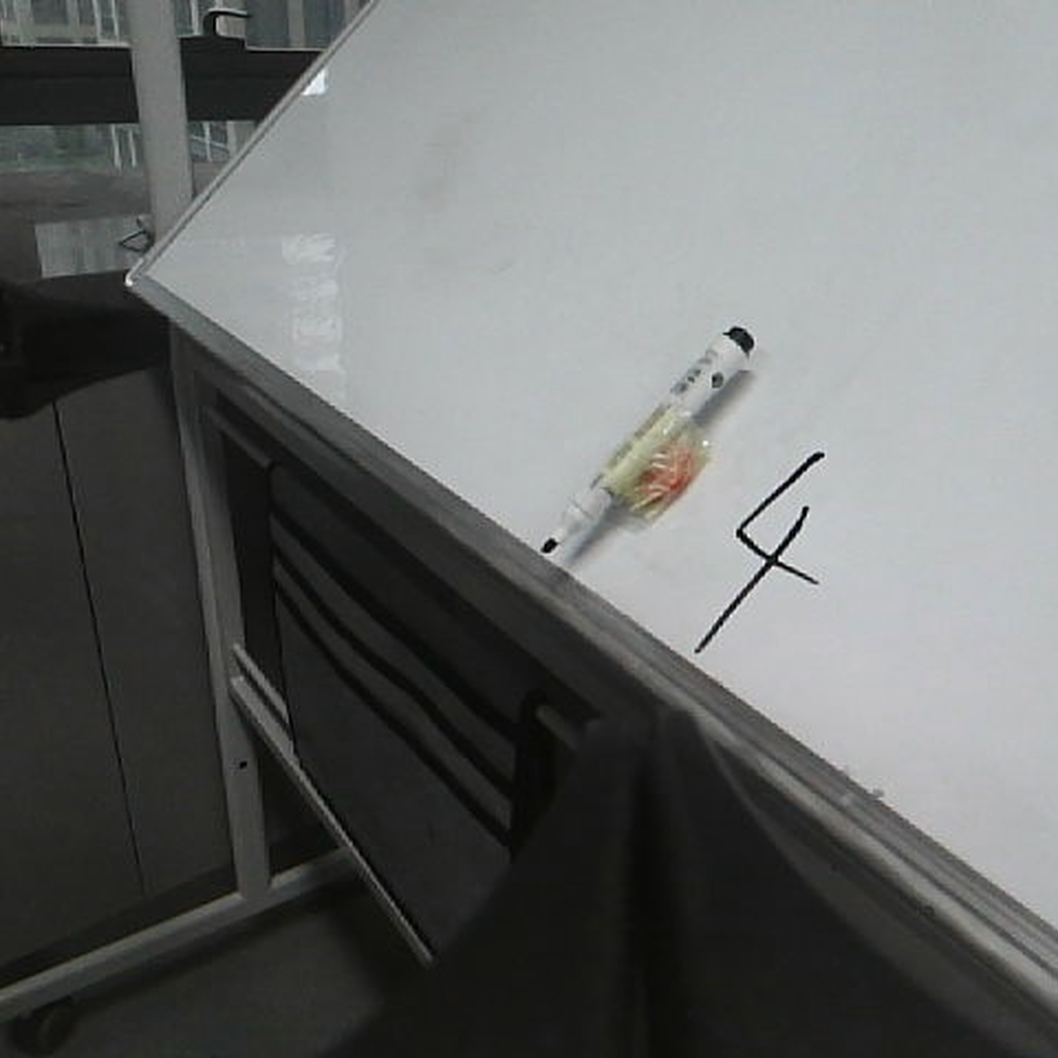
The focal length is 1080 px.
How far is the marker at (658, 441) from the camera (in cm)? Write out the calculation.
True size ~ 12.4 cm
Endpoints: (566, 546), (751, 338)
Size in the image = sqrt((751 - 566)**2 + (546 - 338)**2) = 278 px
Distance = focal length * true size / size in the image = 1080 * 12.4 / 278 = 48.2 cm
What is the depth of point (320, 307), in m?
0.722
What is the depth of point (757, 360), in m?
0.486
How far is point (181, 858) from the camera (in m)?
1.269
